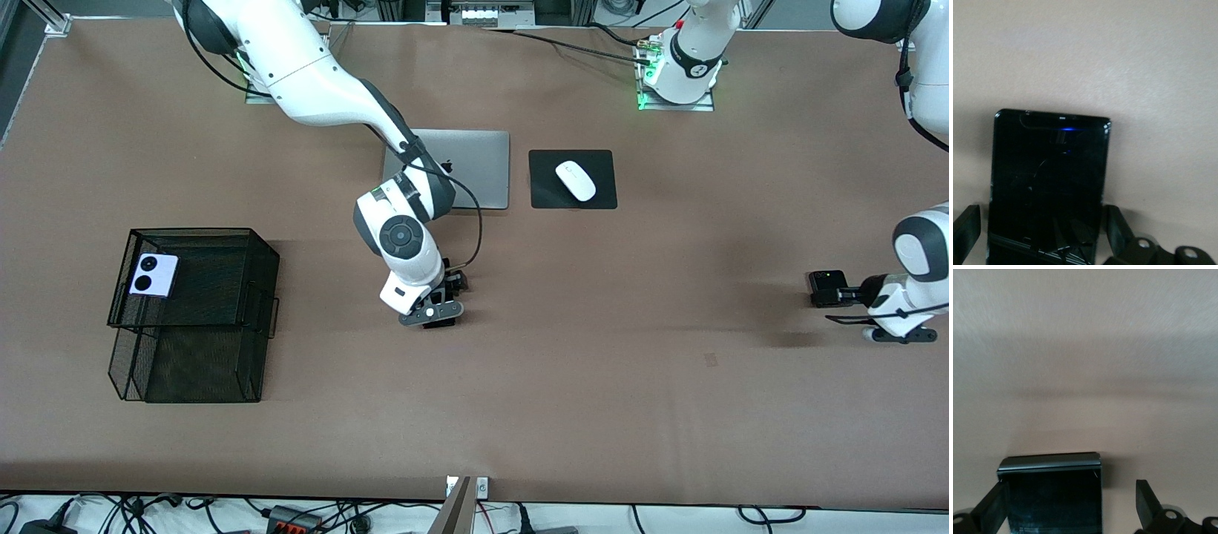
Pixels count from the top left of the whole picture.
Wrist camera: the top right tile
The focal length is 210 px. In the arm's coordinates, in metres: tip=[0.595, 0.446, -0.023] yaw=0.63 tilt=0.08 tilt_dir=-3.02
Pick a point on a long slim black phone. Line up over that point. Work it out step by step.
Long slim black phone: pixel (1049, 182)
Going straight down, the gripper lands at: (1045, 211)
Gap right in the image ≈ 0.008 m
Gap up in the image ≈ 0.033 m
Image right, in the arm's axes = (cos(yaw), sin(yaw)) = (cos(0.63), sin(0.63)) = (0.808, 0.589)
Image up, in the arm's axes = (-sin(yaw), cos(yaw)) = (-0.589, 0.808)
Move = gap right × image right + gap up × image up = 0.008 × (0.808, 0.589) + 0.033 × (-0.589, 0.808) = (-0.013, 0.031) m
New position = tip + move = (0.595, 0.446) + (-0.013, 0.031) = (0.582, 0.477) m
Distance to move = √((-0.013)² + 0.031²) = 0.034 m
Lined up already (within 0.02 m)? 0.034 ≥ 0.02, so no
